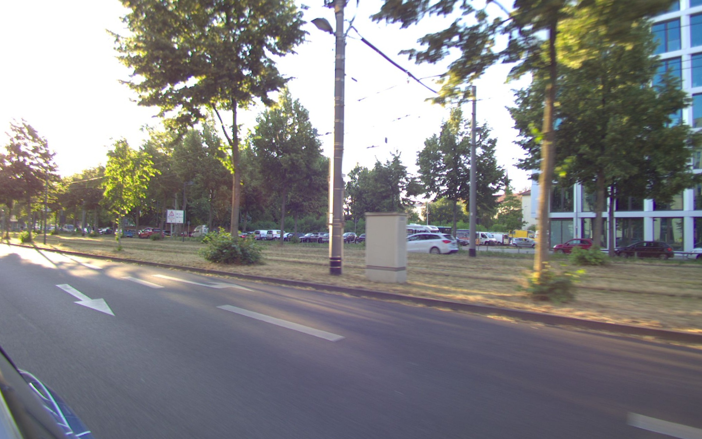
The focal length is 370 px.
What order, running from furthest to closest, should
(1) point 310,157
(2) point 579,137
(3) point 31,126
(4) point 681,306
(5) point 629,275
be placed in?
(3) point 31,126 > (1) point 310,157 > (2) point 579,137 > (5) point 629,275 > (4) point 681,306

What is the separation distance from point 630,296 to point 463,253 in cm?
1337

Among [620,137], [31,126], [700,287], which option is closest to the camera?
[700,287]

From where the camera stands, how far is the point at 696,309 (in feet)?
20.7

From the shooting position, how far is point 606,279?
36.4 ft

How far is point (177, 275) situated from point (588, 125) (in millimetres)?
16277

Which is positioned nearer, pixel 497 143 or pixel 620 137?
pixel 620 137

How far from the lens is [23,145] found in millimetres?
30781

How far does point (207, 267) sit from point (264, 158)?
52.1 ft

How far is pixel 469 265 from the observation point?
1586 cm

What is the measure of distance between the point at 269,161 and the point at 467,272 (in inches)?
789

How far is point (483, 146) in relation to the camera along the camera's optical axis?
3025 centimetres

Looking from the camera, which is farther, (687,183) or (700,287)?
(687,183)

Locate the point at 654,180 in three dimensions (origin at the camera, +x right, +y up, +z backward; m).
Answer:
(18.64, 2.30, -22.89)

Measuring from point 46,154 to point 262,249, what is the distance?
30061 millimetres

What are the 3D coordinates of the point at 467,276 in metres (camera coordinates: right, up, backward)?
(3.64, -1.72, -11.50)

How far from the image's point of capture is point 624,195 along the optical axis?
913 inches

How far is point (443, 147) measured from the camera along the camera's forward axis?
28.7 metres

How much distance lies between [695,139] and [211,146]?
101 feet

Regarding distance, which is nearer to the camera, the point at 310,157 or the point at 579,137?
the point at 579,137

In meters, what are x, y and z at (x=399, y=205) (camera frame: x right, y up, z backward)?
(2.87, 0.83, -21.80)

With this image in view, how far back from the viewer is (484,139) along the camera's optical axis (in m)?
29.3

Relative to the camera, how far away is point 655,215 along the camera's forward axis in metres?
32.7
